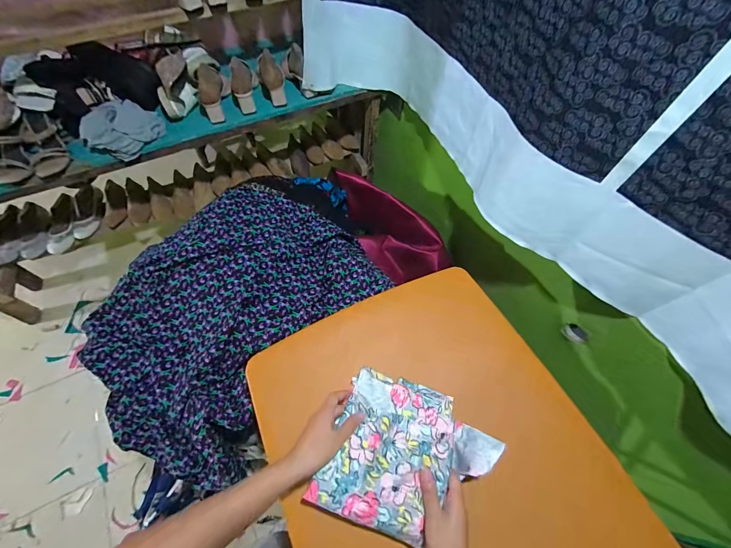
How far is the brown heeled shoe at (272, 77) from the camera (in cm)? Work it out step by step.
Edges: (260, 54), (286, 105)
Actual size across the line of sight ≈ 18.3 cm
Size in the image = √((286 − 260)² + (105 − 54)²) = 57 px
Focal length ≈ 320 px
Depth = focal length × actual size / size in the image = 320 × 18.3 / 57 = 102.7 cm
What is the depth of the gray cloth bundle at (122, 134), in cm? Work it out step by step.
Edges: (79, 130), (165, 130)
Actual size across the line of sight ≈ 25.2 cm
Size in the image = 165 − 79 = 86 px
Depth = focal length × actual size / size in the image = 320 × 25.2 / 86 = 93.8 cm
